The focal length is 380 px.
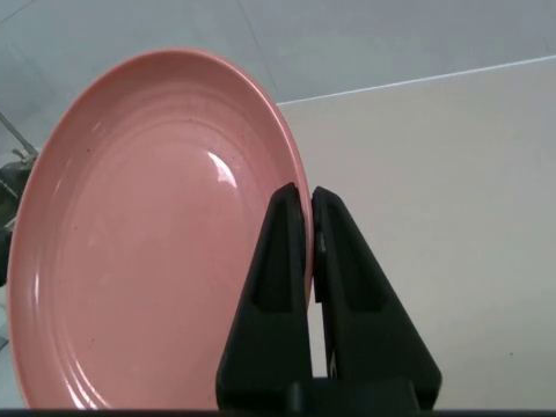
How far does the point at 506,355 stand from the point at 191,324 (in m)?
0.249

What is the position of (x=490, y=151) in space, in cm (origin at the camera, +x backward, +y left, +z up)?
(-44.4, -24.8, 6.7)

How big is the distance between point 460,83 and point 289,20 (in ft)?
1.047

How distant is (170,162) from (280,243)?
8.6 cm

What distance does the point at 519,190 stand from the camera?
1.263ft

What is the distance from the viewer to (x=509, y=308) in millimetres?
303

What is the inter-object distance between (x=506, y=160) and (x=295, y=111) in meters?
0.413

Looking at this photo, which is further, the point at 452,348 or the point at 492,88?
the point at 492,88

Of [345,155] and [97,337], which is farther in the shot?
[345,155]

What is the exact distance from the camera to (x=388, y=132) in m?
0.557

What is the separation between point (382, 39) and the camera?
0.642m

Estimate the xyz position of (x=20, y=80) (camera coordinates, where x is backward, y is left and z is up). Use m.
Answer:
(-1.173, 0.804, 0.399)

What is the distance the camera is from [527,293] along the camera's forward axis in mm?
306

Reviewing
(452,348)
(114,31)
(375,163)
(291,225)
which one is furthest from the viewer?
(114,31)

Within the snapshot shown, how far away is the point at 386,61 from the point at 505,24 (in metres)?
0.185

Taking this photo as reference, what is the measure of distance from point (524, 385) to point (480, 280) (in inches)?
3.63

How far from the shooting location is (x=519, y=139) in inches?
17.22

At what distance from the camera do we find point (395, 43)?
637 millimetres

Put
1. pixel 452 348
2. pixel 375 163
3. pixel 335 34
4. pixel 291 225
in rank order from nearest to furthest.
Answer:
pixel 291 225 < pixel 452 348 < pixel 375 163 < pixel 335 34

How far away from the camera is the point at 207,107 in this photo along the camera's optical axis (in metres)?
0.152

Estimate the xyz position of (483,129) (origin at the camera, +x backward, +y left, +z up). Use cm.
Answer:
(-47.7, -25.8, 10.0)

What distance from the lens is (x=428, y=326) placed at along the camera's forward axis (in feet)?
1.058

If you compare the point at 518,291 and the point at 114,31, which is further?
the point at 114,31
